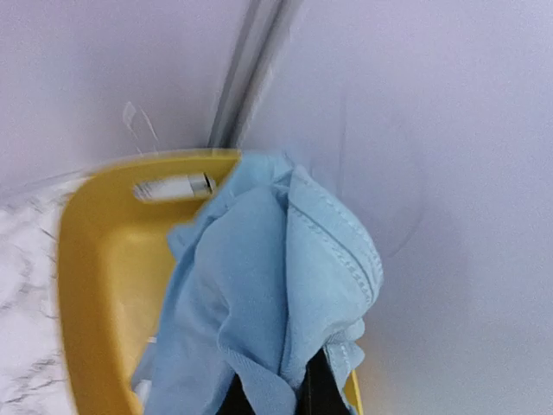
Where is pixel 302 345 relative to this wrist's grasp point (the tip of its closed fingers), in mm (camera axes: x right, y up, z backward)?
(7, 18, 27)

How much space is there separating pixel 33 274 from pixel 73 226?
0.131 m

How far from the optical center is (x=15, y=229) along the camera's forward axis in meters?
0.281

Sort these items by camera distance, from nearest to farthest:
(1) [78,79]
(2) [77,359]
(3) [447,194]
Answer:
(3) [447,194], (2) [77,359], (1) [78,79]

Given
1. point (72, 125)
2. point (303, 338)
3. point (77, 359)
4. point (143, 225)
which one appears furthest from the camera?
point (143, 225)

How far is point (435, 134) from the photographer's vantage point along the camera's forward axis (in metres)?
0.128

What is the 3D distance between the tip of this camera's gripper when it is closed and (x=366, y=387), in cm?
18.1

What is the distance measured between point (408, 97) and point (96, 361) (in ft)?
1.047

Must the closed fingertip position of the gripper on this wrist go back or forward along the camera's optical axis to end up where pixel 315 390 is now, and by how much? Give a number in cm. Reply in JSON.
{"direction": "back", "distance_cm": 3.8}

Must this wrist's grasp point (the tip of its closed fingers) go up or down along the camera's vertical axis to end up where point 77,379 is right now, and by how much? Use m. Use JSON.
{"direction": "down", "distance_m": 0.084}

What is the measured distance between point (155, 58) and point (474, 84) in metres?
0.238

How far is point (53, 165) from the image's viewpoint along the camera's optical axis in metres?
0.277

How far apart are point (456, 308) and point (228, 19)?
26.6 cm

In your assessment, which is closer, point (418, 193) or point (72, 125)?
point (418, 193)

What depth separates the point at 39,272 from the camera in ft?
0.898

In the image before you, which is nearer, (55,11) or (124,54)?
(55,11)

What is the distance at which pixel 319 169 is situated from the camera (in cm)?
22.2

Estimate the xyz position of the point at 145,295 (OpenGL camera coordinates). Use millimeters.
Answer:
(-139, -101, -305)

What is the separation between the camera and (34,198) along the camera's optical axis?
303 millimetres

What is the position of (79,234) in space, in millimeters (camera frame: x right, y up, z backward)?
(-175, -27, -235)

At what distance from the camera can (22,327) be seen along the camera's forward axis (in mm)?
239

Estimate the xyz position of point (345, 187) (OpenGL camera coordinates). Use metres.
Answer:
(0.052, 0.012, -0.199)

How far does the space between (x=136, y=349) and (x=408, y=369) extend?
26.6 cm

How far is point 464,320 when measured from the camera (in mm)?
127

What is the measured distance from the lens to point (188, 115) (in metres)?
0.316

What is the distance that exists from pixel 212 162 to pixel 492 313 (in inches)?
10.61

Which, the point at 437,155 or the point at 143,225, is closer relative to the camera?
the point at 437,155
